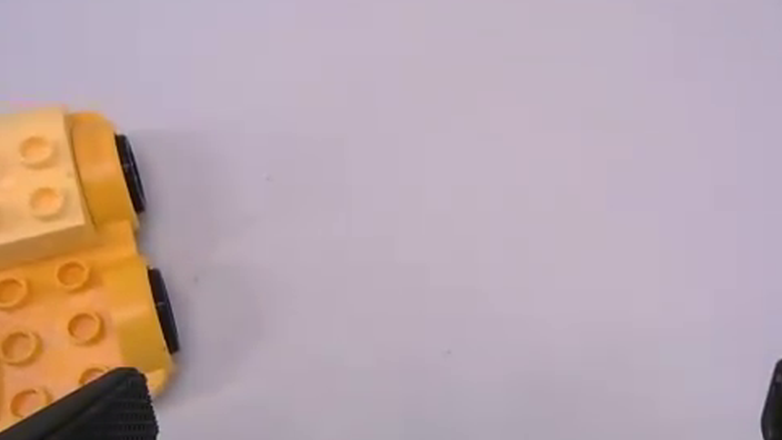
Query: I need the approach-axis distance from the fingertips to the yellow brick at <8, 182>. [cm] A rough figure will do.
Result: 8 cm
